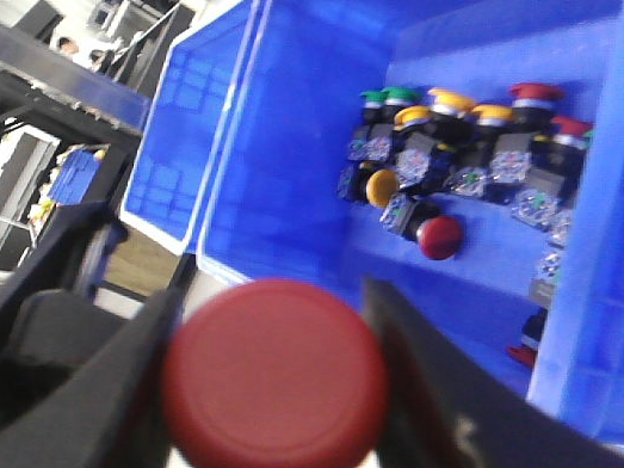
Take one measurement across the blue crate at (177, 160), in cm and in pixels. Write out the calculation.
Physical size ≈ 31.8 cm
Opposite edges: (155, 239), (218, 16)
Size in the image = √((218 − 155)² + (239 − 16)²) = 232 px
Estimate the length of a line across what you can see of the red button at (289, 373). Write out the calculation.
Physical size ≈ 3.6 cm
Opposite edges: (162, 373), (385, 373)
Size in the image = 385 − 162 = 223 px
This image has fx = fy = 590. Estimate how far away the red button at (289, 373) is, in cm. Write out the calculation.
Depth = focal length × physical size / size in the image = 590 × 3.6 / 223 = 9.5 cm
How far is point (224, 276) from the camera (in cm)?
50.7
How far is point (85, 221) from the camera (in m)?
0.19
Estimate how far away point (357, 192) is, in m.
0.61
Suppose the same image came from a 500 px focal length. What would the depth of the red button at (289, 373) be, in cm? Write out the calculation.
Depth = focal length × physical size / size in the image = 500 × 3.6 / 223 = 8.1 cm
